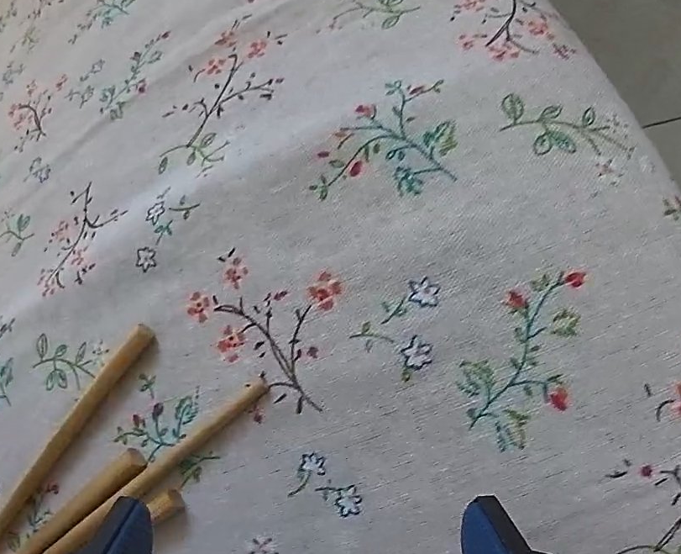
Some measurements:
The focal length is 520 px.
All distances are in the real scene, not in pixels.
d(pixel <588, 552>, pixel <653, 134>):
0.496 metres.
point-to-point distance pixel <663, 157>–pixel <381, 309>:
0.464 metres.
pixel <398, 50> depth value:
0.182 metres.
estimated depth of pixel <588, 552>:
0.115 metres.
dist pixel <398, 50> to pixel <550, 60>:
0.056 metres.
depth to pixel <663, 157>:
0.453 metres.
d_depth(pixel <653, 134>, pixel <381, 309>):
0.311 metres.
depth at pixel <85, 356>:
0.183 metres.
